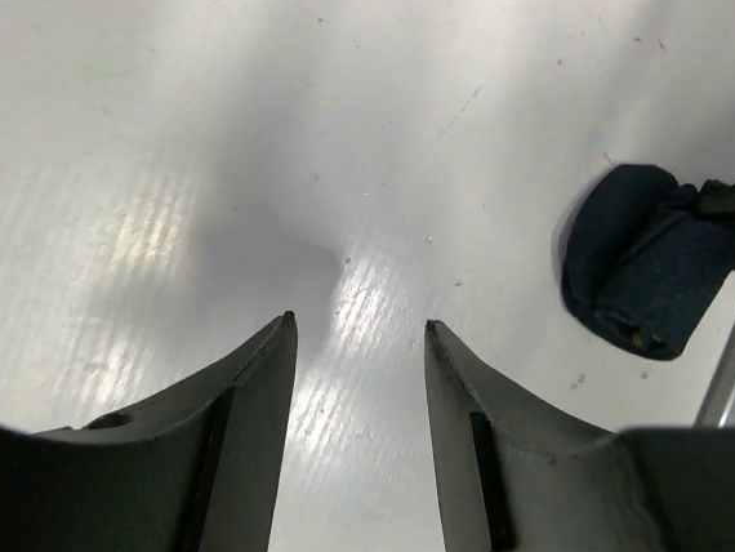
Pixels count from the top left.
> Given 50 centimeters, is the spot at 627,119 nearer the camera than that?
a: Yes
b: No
a
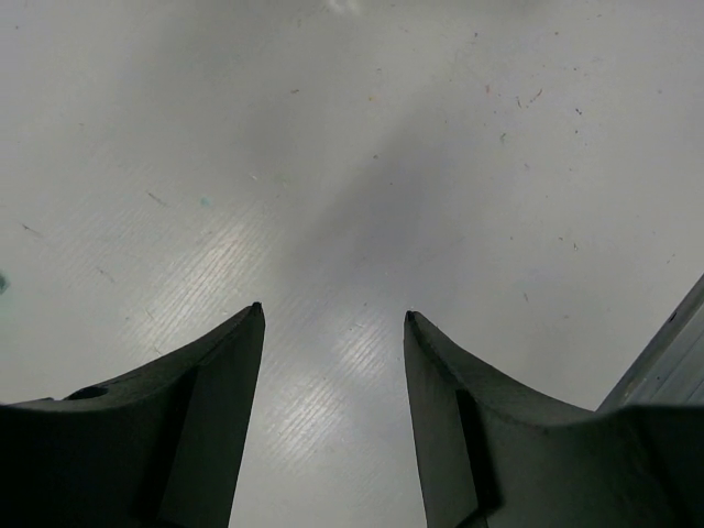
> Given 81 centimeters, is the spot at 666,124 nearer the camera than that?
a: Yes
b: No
a
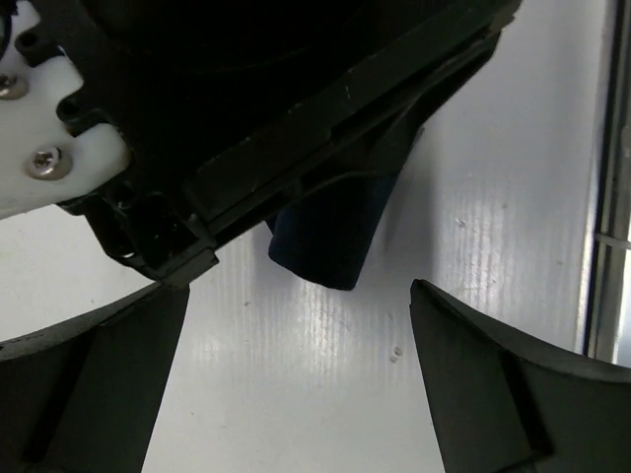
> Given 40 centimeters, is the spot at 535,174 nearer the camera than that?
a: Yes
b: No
a
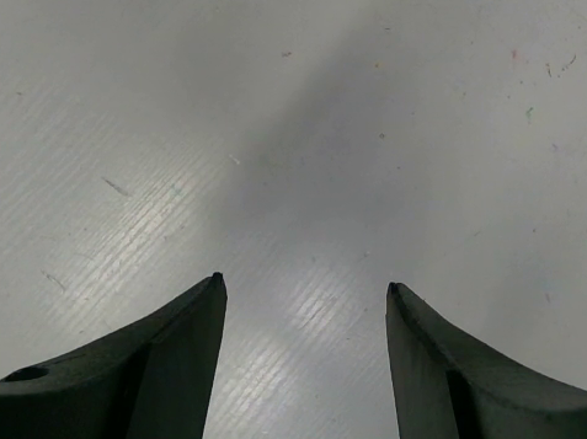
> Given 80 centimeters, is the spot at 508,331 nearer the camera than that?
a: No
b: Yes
b
